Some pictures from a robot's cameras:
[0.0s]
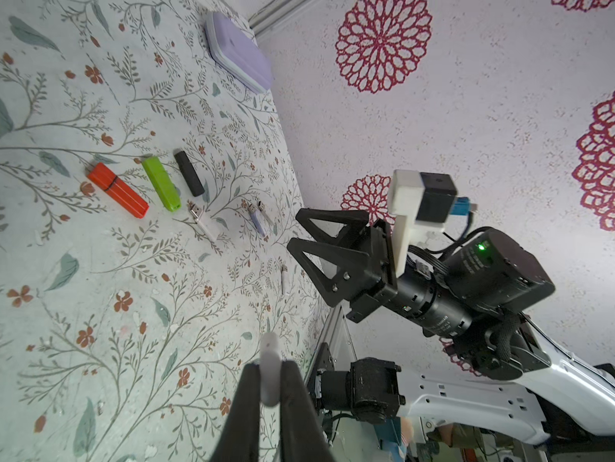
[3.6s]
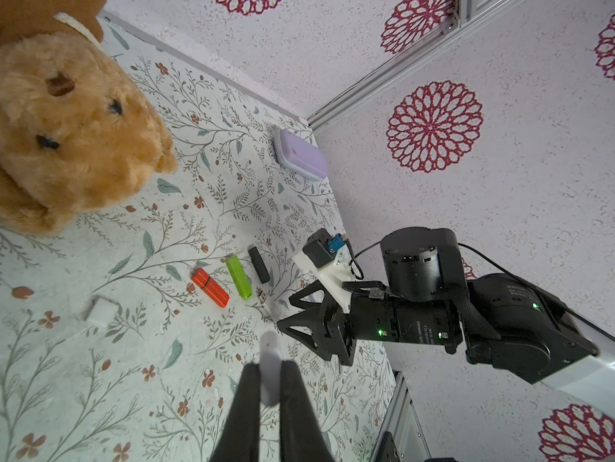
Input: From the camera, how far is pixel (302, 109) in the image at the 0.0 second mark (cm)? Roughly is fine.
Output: 72 centimeters.
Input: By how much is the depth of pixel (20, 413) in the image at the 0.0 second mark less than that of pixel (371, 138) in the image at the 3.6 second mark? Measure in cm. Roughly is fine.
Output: 65 centimeters.
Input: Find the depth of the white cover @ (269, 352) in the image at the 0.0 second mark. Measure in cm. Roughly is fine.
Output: 9 centimeters.
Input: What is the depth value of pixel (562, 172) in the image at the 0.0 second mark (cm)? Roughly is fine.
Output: 63 centimeters.
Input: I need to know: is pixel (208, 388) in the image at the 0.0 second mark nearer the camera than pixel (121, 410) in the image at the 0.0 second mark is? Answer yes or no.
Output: No.
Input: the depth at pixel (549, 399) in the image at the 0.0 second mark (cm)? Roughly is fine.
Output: 34 centimeters.
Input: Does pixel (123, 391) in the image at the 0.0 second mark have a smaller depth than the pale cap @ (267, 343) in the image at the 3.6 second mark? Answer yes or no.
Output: No.
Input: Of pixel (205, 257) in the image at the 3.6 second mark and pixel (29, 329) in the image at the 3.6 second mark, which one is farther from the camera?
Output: Pixel (205, 257) in the image at the 3.6 second mark.
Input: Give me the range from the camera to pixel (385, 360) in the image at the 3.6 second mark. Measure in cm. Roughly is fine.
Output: 72 centimeters.
